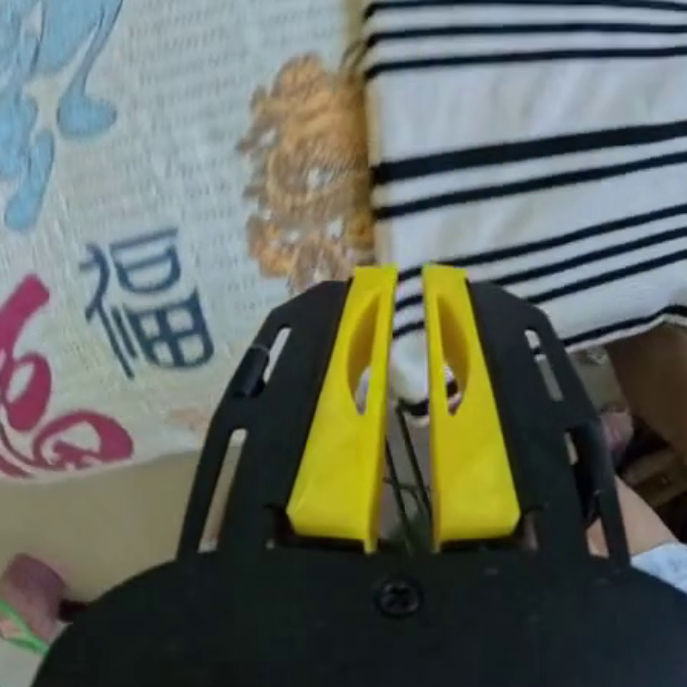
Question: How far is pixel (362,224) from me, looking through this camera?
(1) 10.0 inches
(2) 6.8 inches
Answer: (1)

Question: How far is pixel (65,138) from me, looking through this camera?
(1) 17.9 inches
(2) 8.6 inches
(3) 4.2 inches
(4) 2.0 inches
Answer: (2)

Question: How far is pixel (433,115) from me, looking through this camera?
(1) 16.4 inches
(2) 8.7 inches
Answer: (2)

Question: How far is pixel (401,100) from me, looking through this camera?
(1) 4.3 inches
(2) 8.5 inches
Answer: (2)

